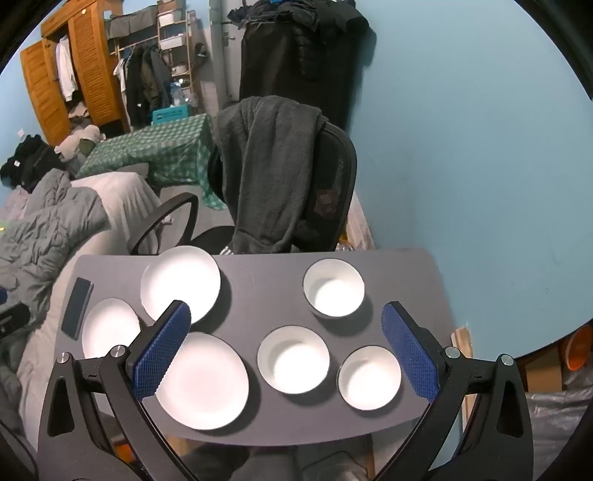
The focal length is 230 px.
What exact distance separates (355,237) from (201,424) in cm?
89.4

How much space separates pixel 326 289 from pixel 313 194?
226 mm

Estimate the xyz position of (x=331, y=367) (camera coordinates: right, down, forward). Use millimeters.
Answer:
(70, 210, 339)

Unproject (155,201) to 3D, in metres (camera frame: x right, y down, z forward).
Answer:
(-0.820, -0.248, 1.228)

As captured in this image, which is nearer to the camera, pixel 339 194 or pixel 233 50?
pixel 339 194

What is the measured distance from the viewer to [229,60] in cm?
188.6

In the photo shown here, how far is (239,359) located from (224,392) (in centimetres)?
6.4

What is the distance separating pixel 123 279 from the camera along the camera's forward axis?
0.41 metres

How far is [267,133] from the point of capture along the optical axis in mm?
472

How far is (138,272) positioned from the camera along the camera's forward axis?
1.371ft

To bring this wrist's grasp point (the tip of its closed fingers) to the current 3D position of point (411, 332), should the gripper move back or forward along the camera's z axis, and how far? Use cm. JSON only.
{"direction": "back", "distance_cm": 5.2}

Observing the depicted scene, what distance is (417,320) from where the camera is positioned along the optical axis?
0.39 meters

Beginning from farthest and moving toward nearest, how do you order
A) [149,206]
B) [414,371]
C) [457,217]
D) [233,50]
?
[233,50] > [149,206] > [457,217] > [414,371]

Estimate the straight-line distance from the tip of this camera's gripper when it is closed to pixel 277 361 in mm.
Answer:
261

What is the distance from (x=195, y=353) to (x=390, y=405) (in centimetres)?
34.7

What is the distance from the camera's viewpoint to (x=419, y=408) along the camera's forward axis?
0.28 m

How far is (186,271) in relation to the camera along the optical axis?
0.42 meters

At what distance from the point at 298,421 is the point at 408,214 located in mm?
564

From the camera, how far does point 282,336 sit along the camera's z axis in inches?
13.40

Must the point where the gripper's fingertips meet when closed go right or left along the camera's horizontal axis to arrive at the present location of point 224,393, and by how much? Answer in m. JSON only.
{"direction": "left", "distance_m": 0.106}

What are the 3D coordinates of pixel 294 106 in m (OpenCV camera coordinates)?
(0.011, -0.294, 0.439)

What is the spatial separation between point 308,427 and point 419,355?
1.081ft

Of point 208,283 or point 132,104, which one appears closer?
point 208,283

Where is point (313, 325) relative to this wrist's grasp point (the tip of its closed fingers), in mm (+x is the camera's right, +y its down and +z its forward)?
(40, 109, 253)

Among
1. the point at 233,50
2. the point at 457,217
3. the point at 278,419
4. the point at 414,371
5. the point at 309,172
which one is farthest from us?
the point at 233,50

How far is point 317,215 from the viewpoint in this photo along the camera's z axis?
0.55 metres

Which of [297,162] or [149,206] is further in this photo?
[149,206]
